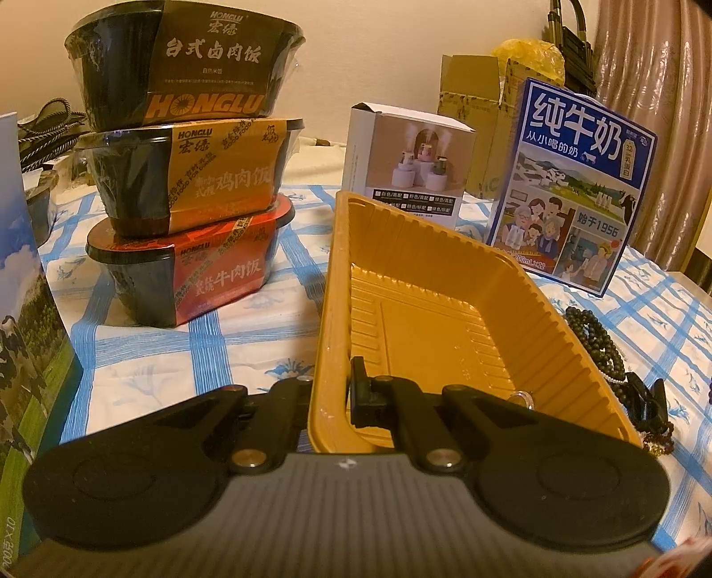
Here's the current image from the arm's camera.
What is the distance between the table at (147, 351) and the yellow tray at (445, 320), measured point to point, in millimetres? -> Roughly 265 mm.
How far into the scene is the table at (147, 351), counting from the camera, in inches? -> Roughly 8.9 in from the viewpoint.
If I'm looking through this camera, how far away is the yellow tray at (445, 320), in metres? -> About 0.306 m.
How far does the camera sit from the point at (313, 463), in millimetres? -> 56 mm, roughly.
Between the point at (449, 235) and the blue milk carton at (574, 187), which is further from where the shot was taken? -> That would be the blue milk carton at (574, 187).
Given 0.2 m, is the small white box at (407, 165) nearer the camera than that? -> no
